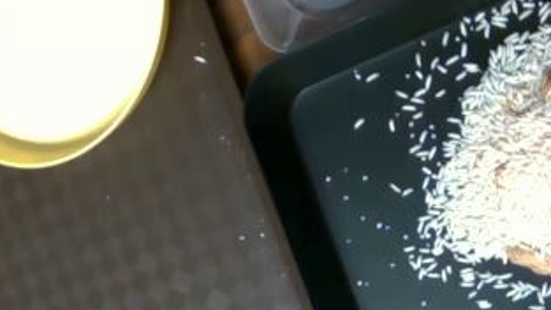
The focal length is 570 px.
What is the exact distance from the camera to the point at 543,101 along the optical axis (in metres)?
0.261

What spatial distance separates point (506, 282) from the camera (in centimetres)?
26.6

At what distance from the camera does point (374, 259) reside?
289mm

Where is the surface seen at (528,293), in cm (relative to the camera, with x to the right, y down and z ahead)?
(12.1, 6.5, 26.3)

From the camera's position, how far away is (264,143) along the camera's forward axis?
298 millimetres

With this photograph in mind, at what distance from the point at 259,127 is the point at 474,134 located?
0.105 metres

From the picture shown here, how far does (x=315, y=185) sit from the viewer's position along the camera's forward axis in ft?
0.983

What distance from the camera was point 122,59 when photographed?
33.4 centimetres

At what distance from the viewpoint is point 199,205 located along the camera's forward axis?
323 millimetres

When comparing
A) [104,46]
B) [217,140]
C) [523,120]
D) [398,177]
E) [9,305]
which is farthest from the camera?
[9,305]

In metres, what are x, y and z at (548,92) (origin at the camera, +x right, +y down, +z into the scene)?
(0.124, -0.028, 0.260)

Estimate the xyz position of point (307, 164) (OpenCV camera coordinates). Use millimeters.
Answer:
(17, 6, 301)

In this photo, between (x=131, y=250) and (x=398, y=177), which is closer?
(x=398, y=177)

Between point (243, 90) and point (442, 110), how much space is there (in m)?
0.106

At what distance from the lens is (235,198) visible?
12.42 inches

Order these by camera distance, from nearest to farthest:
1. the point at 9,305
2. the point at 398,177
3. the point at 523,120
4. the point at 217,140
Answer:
the point at 523,120, the point at 398,177, the point at 217,140, the point at 9,305

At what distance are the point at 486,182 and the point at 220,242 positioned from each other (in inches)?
5.68

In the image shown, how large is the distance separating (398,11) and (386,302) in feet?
0.472

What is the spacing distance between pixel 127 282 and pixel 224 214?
0.256ft

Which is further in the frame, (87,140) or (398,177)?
(87,140)

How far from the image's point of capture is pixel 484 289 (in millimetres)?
270

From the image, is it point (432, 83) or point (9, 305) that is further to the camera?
point (9, 305)
